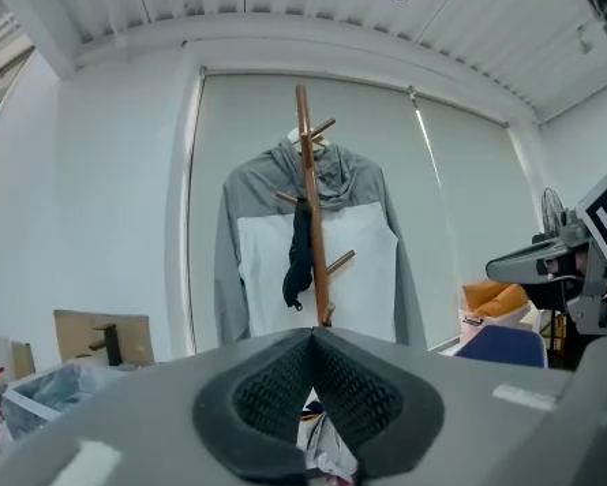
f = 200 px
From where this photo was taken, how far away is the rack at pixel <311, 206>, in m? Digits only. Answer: 0.50
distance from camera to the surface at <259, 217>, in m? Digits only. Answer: 0.53
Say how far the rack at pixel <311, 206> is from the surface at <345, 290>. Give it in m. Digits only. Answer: 0.23
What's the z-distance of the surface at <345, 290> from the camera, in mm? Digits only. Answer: 509
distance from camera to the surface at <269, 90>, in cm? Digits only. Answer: 123
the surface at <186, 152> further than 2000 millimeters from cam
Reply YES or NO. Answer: NO
